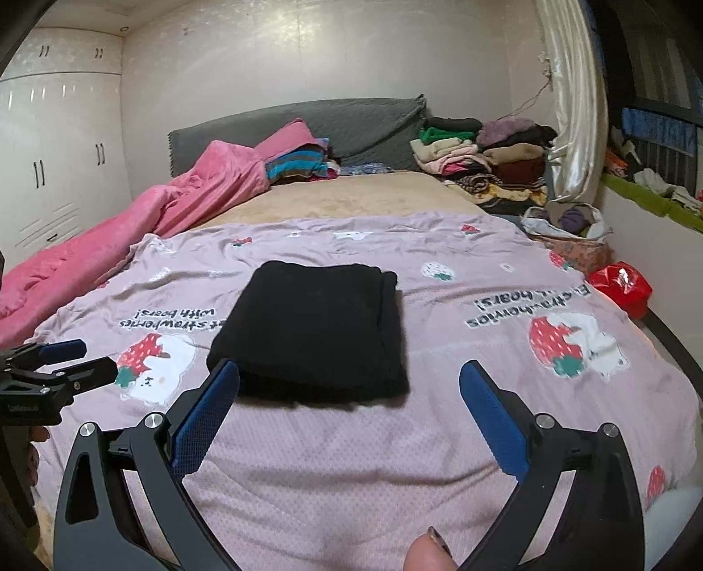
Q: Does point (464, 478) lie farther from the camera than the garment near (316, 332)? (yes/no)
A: No.
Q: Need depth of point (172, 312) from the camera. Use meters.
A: Estimated at 0.396m.
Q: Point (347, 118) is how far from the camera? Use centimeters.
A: 181.7cm, roughly.
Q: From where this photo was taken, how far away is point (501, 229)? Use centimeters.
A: 63.2cm from the camera.
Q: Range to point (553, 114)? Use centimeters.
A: About 132.8cm.
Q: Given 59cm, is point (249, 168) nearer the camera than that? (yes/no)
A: No.
